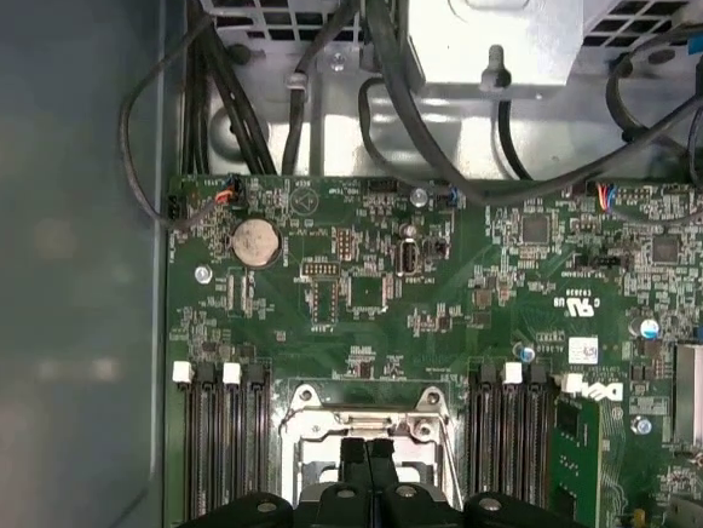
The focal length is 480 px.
Q: Depth reading at the spot at (153, 144) (cm)? Number only.
A: 19.9
Q: How much distance separates the camera from the spot at (405, 474) (cm)? Number only.
A: 20.2
Q: Is it the spot at (265, 470) or the spot at (93, 198) that's closer to the camera?
A: spot at (93, 198)
Q: distance camera the spot at (228, 337)
(in cm) Number only.
A: 21.0
Q: Based on this photo, what's the distance between the spot at (228, 337) and the spot at (93, 198) (cm)? Number only.
A: 8.4
Q: I want to know how far the spot at (197, 436) is from the camera. (in cm) Number only.
A: 20.6
Q: Distance from the spot at (153, 144) to the spot at (405, 474) (cm)? Number only.
A: 17.5
